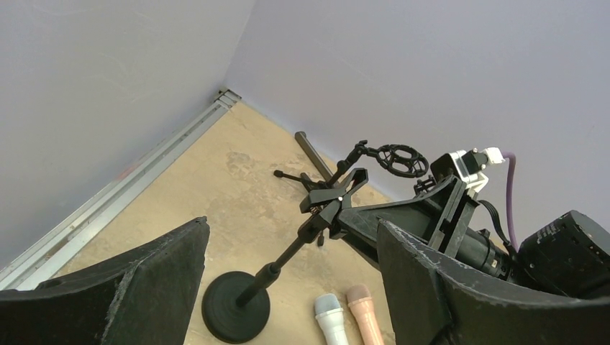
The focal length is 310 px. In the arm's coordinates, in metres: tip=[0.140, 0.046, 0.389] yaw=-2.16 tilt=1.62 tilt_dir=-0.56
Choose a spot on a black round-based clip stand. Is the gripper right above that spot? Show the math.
Black round-based clip stand: pixel (236, 323)
Where the gripper would land: below the picture
Error right in the picture ~ 0.082 m
Error up in the picture ~ 0.081 m
Picture right, in the arm's axes = (cos(yaw), sin(yaw)) = (cos(-2.16), sin(-2.16)) = (-0.556, -0.831)
Picture up, in the arm's axes = (-sin(yaw), cos(yaw)) = (0.831, -0.556)
Move = error right * picture right + error up * picture up = 0.082 * (-0.556, -0.831) + 0.081 * (0.831, -0.556) = (0.022, -0.113) m
Goal = tip + move = (0.140, 0.046) + (0.022, -0.113) = (0.162, -0.067) m
Distance to move = sqrt(0.022**2 + (-0.113)**2) = 0.115 m
Lined up (within 0.02 m)? 0.115 >= 0.02, so no
